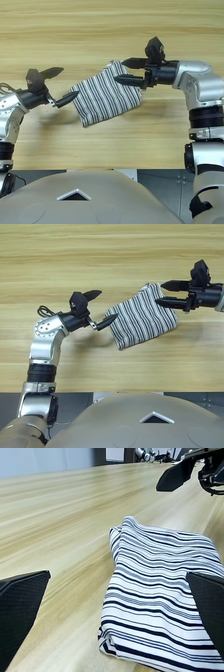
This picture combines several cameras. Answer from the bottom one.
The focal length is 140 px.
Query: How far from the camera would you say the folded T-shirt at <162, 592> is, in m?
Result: That's 0.16 m.
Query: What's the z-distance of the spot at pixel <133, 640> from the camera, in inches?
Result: Its depth is about 5 in.
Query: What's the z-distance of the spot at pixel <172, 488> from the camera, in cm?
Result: Depth: 22 cm.
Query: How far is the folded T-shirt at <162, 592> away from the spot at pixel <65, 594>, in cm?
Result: About 12 cm apart.
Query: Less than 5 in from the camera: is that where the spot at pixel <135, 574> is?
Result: No
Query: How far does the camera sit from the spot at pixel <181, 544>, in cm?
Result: Maybe 24 cm.
